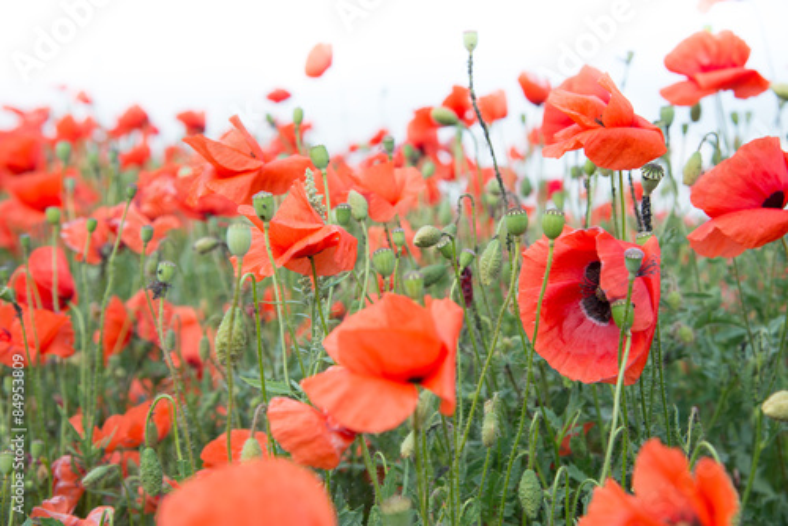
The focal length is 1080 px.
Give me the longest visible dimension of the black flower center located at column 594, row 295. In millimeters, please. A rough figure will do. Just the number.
28

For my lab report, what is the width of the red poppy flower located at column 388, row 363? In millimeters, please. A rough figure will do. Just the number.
59

